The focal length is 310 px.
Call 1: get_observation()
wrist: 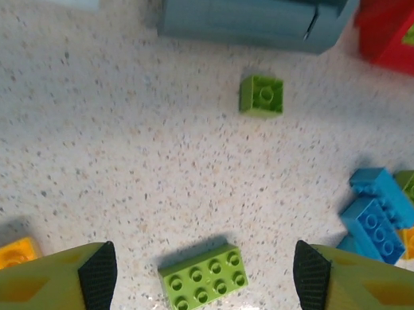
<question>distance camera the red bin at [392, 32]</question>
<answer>Close to 294 millimetres.</answer>
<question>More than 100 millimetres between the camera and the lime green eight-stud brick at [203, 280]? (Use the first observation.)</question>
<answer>yes</answer>
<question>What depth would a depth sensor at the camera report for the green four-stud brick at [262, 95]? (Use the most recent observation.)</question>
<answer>Maybe 275 millimetres.</answer>
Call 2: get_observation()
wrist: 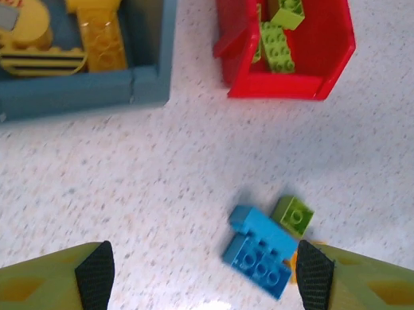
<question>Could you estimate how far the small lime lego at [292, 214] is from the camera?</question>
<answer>Approximately 319 millimetres.</answer>
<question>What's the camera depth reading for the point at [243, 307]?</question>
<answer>About 310 millimetres.</answer>
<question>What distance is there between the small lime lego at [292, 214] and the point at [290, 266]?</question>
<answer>About 51 millimetres, straight-line.</answer>
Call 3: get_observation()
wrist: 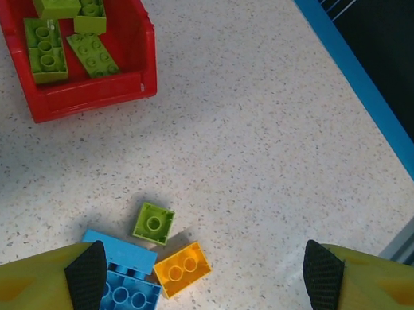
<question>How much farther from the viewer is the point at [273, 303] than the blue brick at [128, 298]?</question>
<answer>by 65 millimetres</answer>
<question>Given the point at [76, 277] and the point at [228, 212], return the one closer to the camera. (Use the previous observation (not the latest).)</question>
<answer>The point at [76, 277] sits closer.</answer>
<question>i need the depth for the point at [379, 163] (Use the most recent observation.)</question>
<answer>Roughly 449 millimetres.</answer>
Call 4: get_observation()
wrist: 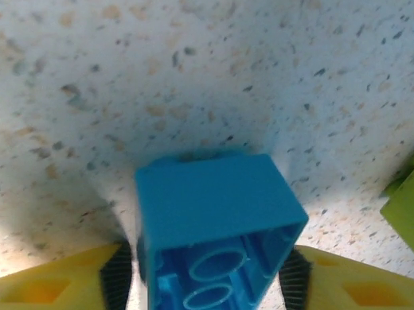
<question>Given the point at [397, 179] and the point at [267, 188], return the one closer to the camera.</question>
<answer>The point at [267, 188].</answer>
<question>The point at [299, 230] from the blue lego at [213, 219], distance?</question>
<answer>18 millimetres</answer>
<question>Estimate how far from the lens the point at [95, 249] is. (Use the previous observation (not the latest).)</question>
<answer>The camera is 87 millimetres from the point at [95, 249].</answer>
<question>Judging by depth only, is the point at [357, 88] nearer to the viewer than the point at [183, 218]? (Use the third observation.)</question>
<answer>no</answer>
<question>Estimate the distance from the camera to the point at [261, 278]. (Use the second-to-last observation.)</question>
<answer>Approximately 331 millimetres.</answer>
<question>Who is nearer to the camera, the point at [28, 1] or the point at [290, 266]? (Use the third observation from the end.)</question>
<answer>The point at [28, 1], by the look of it.</answer>
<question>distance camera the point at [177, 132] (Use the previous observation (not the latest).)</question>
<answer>Looks like 347 millimetres.</answer>
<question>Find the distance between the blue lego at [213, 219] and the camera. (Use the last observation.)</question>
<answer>61 millimetres.</answer>
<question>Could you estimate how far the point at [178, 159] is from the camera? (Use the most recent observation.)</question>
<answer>Depth: 73 millimetres.</answer>
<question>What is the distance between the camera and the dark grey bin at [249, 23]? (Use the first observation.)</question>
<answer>About 235 millimetres.</answer>
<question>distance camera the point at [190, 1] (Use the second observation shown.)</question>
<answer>Approximately 327 millimetres.</answer>
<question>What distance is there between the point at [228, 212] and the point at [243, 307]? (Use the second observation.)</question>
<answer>94 millimetres or so.</answer>
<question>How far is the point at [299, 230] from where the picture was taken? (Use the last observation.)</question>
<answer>About 63 millimetres from the camera.</answer>
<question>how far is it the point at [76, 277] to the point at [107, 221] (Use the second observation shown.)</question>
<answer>That's roughly 212 millimetres.</answer>
